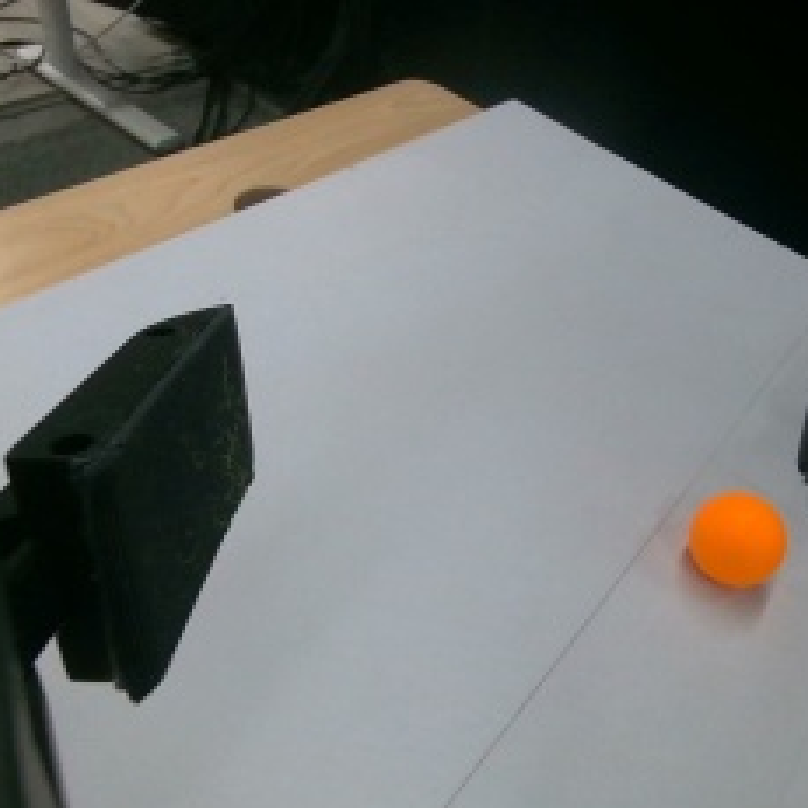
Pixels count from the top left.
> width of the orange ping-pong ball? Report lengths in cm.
About 3.8cm
